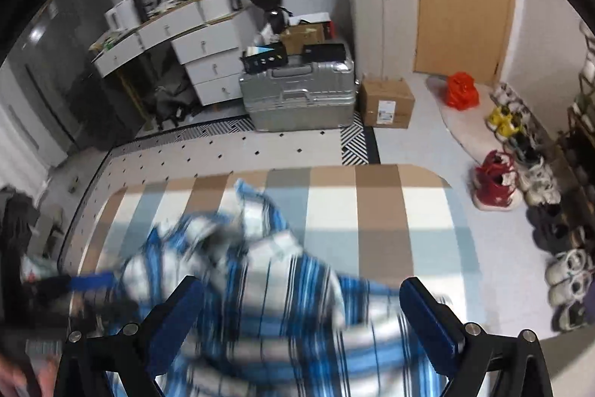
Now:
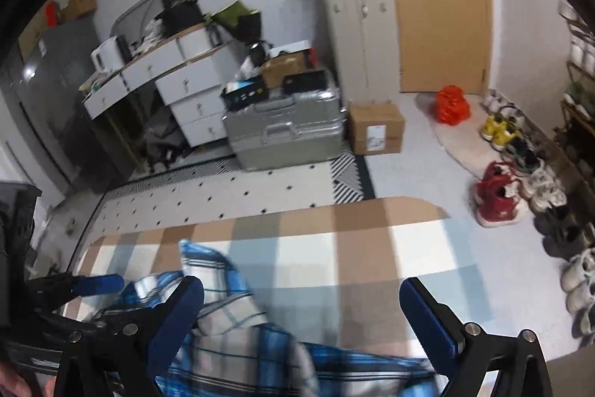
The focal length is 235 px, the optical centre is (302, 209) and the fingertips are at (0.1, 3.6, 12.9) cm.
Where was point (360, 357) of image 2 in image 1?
[378, 286]
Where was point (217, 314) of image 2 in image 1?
[262, 244]
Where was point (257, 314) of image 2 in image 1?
[295, 245]
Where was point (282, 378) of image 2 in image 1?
[315, 302]
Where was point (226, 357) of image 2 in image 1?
[269, 279]
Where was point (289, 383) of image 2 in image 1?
[322, 305]
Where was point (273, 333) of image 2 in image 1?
[310, 261]
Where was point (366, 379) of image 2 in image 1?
[382, 304]
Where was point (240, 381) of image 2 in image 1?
[280, 303]
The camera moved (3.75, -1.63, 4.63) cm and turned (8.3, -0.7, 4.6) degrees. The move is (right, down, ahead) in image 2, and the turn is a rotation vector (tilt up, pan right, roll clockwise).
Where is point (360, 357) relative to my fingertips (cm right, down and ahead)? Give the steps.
Match in image 1: (378, 286)
Lens distortion: too large to triangulate
Depth ≈ 15.4 cm
Right of the camera ≈ 4.5 cm
Down from the camera ≈ 11.6 cm
Offset = (right, down, depth) - fingertips = (4.5, 11.6, 15.4) - (0.1, 3.6, 12.9) = (4.4, 8.0, 2.5) cm
Is that point where the fingertips would close? no
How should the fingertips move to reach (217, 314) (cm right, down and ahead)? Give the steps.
Match in image 1: (262, 244)
Lens distortion: too large to triangulate
Depth ≈ 16.6 cm
Right of the camera ≈ -6.9 cm
Down from the camera ≈ 8.4 cm
Offset = (right, down, depth) - fingertips = (-6.9, 8.4, 16.6) - (0.1, 3.6, 12.9) = (-7.0, 4.8, 3.7) cm
Is that point where the fingertips would close? no
